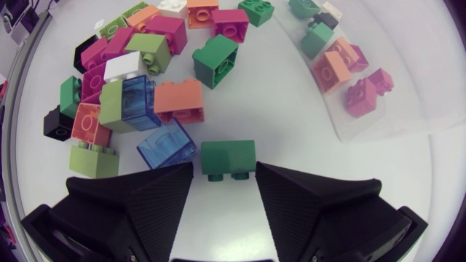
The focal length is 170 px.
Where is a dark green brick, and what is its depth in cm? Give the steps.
Location: (227, 154)
Edge pixels: (201, 161), (255, 159)
Size in the image = sqrt((255 - 201)**2 + (161 - 159)**2) = 54 px
Real size ~ 3.7 cm
Depth = focal length * real size / size in the image = 170 * 3.7 / 54 = 11.6 cm
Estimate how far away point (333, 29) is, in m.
0.097
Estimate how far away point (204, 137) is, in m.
0.127
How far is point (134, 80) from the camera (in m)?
0.101
